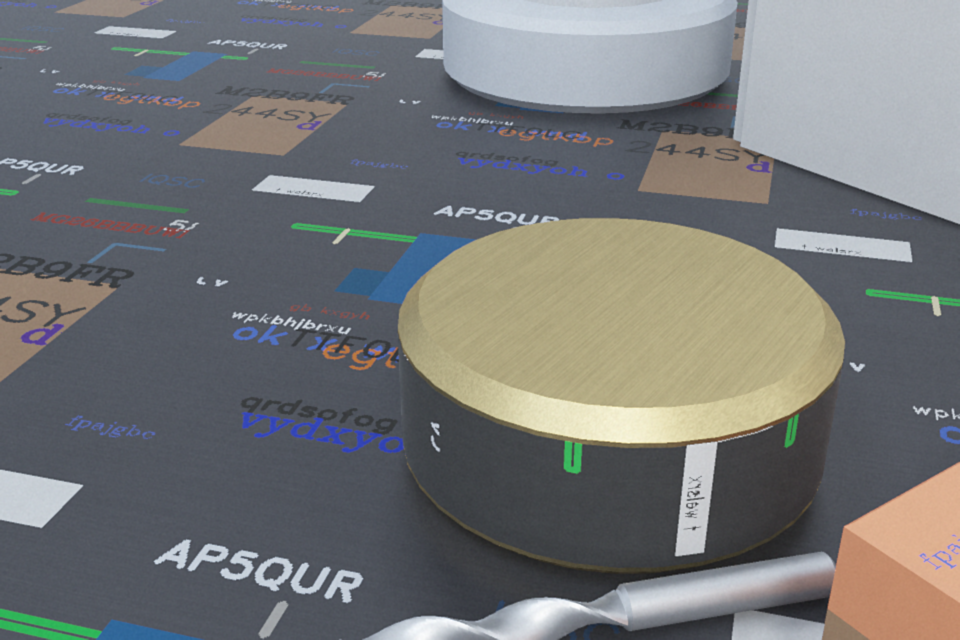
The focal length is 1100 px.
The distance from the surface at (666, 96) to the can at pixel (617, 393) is 0.262 metres.
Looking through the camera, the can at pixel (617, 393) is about 0.181 metres away.
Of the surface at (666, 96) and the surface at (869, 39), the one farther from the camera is the surface at (666, 96).
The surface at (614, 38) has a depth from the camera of 0.403 metres.
